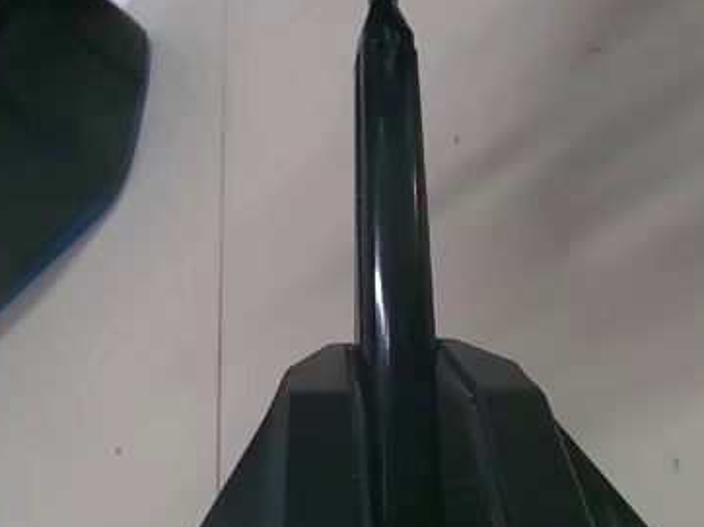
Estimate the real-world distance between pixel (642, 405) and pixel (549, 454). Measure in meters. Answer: It comes to 0.112 metres.
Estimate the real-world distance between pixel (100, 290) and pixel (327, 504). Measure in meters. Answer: It comes to 0.395 metres.
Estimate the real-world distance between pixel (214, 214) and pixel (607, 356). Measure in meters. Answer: It comes to 0.231 metres.
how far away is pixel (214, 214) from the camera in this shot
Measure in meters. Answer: Around 0.371 metres.
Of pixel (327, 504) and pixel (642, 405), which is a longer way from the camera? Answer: The farther one is pixel (642, 405).
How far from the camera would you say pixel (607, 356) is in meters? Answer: 0.183 metres from the camera.
